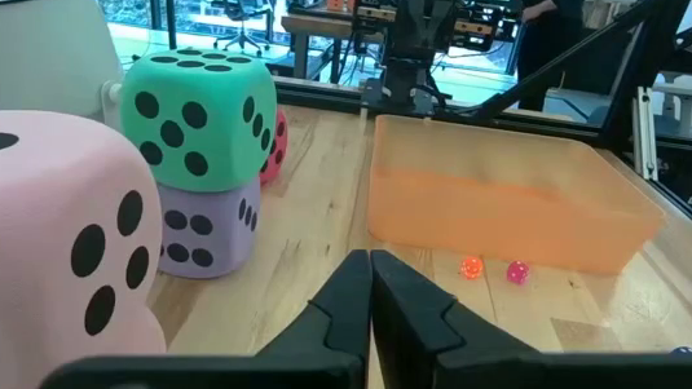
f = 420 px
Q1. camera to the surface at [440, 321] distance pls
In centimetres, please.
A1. 6.7 centimetres

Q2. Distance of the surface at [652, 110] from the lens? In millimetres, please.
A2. 651 millimetres

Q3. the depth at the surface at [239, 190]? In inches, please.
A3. 11.8 inches

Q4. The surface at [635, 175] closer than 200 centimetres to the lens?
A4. yes

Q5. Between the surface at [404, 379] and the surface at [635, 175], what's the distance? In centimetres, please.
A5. 68.6 centimetres

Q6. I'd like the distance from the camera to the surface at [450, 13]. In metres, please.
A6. 0.514 metres

